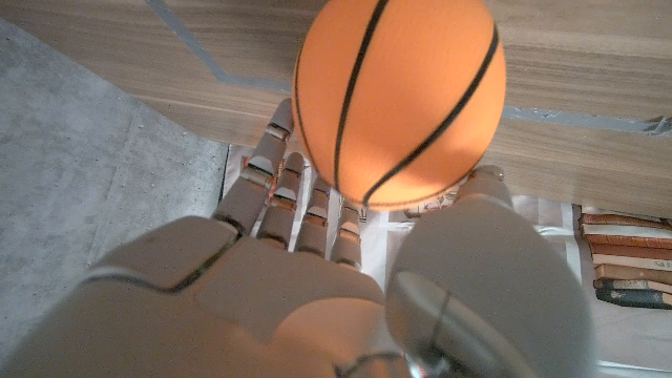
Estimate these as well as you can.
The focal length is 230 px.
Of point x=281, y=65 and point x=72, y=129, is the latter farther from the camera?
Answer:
yes
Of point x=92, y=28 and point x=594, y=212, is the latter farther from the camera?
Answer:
yes
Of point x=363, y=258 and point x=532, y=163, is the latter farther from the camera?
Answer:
no
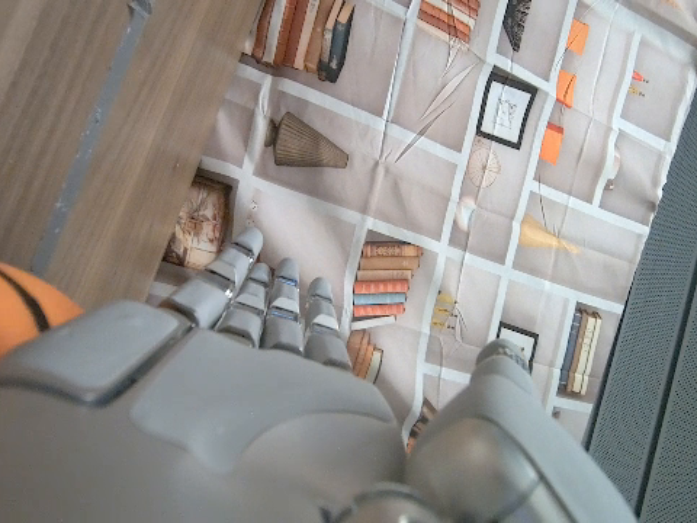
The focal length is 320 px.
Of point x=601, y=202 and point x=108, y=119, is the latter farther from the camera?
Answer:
no
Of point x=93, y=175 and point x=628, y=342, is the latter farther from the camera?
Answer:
yes
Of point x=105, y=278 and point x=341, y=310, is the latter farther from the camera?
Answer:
yes
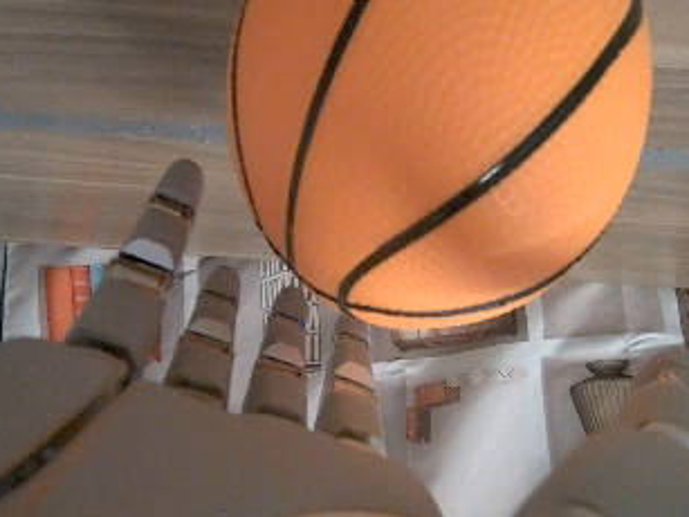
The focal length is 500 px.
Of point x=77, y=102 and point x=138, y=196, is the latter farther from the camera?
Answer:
yes
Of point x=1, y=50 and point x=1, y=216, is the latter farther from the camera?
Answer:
yes
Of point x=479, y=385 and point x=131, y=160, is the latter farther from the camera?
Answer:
no
